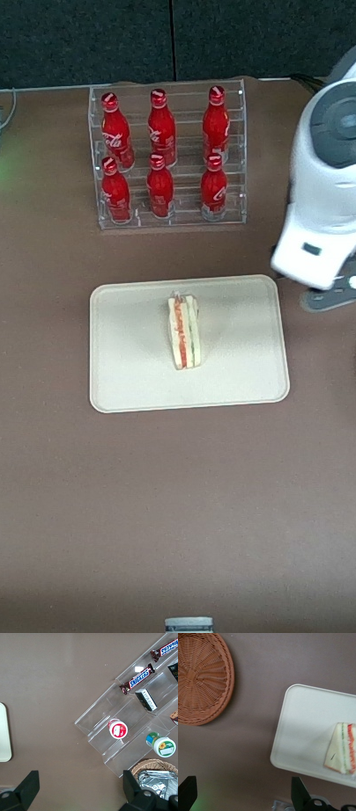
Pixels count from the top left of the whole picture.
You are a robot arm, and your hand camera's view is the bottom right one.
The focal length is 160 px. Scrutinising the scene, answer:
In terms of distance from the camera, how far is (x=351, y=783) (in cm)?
51.0

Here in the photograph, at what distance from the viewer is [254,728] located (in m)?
0.51

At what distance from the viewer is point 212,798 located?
0.59 meters

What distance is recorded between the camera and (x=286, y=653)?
0.45 metres

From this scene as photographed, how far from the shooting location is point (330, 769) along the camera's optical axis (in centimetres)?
50.8

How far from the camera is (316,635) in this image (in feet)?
1.42

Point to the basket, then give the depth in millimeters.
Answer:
(186, 673), 485 millimeters

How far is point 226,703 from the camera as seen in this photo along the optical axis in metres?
0.44

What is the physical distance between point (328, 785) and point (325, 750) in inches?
4.76

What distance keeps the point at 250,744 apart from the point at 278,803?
9.16 inches

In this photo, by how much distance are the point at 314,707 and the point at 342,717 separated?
0.275 feet

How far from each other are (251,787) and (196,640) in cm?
50.3

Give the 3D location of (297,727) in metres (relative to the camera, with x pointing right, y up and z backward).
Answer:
(0.092, -0.017, -0.491)

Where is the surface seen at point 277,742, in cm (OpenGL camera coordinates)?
(3.1, -6.6, -50.9)

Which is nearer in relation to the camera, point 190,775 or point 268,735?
point 268,735

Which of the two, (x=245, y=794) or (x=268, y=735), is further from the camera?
(x=245, y=794)

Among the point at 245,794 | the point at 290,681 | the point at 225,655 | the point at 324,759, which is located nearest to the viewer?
the point at 225,655

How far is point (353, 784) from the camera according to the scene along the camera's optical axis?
0.51 m

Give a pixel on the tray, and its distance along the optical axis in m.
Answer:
(306, 729), 0.490 m
